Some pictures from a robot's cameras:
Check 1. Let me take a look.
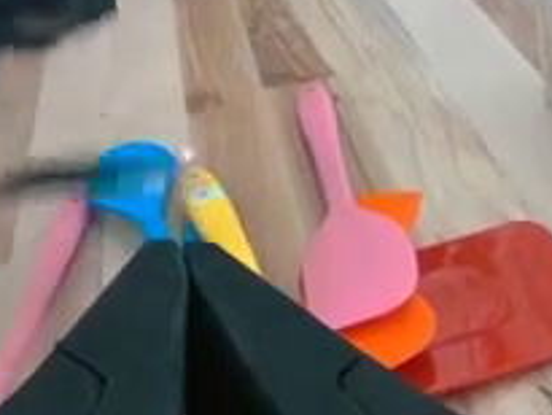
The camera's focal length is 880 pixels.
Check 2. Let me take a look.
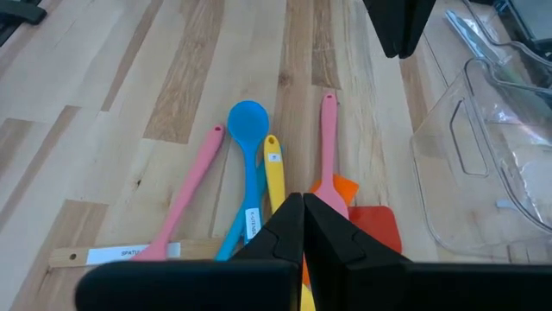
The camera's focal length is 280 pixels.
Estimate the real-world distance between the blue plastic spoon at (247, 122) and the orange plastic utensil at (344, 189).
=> 0.122 m.
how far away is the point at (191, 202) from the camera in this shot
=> 0.263 m.
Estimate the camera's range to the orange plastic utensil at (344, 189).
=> 0.270 m.
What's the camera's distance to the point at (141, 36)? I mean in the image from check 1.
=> 0.569 m.
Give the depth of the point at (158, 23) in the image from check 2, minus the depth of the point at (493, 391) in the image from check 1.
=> 0.075 m.
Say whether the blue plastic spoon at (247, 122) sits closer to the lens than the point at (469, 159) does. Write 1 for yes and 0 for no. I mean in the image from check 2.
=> 0
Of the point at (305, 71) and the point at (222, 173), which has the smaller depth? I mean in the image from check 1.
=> The point at (222, 173).
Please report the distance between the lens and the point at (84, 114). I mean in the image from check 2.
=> 0.292 m.
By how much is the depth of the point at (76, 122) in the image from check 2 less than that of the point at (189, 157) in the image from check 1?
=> 0.153 m.
